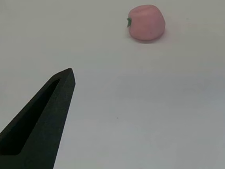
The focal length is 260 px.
Input: For my lab report, what is the width of the peach at 146,23? (Unit: cm) A rough figure will do.
Output: 6 centimeters
Input: Tell me how far into the scene the peach at 146,23 sits, measured from the camera. (Unit: cm) A rough figure will do.
Output: 40 centimeters
